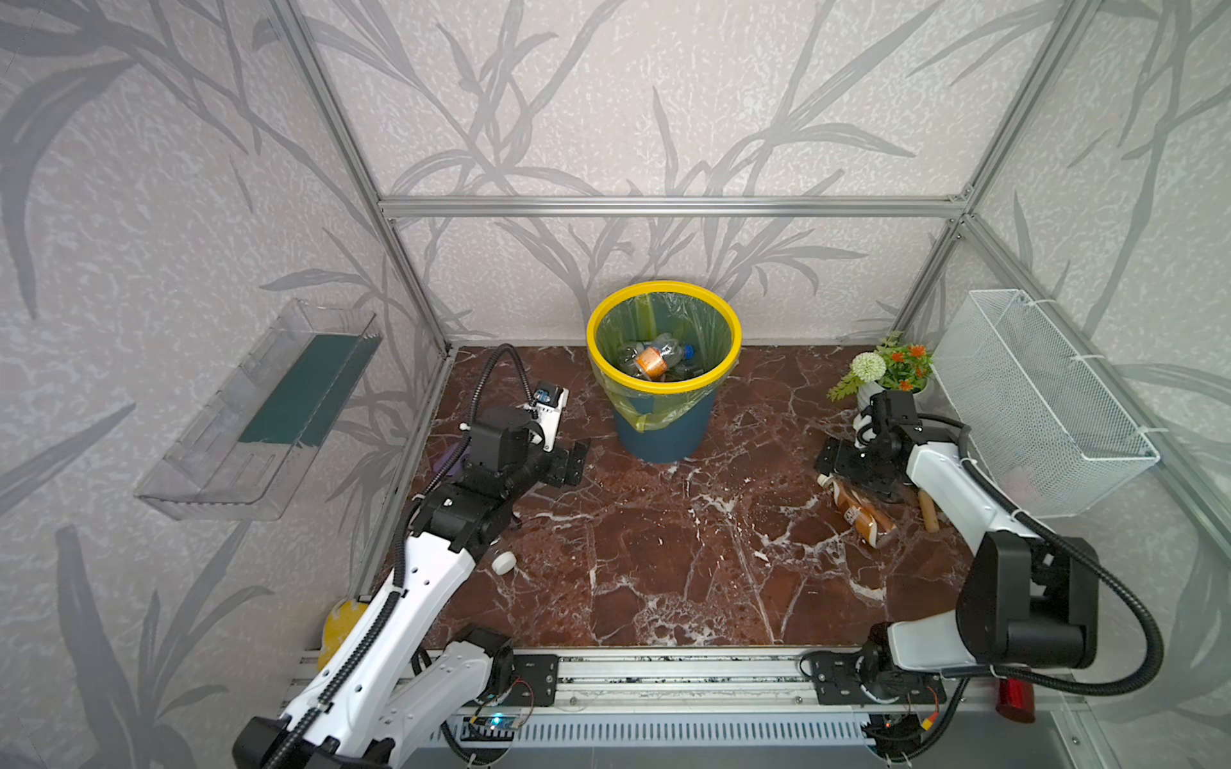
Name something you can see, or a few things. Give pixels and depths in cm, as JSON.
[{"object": "blue bin yellow rim", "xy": [659, 421], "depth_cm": 82.5}]
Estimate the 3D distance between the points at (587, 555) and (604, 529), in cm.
6.0
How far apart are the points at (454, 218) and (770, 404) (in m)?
0.820
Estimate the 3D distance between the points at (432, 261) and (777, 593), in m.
1.012
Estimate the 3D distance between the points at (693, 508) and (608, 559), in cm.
19.4
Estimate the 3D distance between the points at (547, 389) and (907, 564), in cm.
74.0
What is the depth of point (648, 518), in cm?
93.2
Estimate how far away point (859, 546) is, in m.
0.897
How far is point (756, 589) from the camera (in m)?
0.848
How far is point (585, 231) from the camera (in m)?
1.039
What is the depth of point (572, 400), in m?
1.125
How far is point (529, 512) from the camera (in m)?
0.942
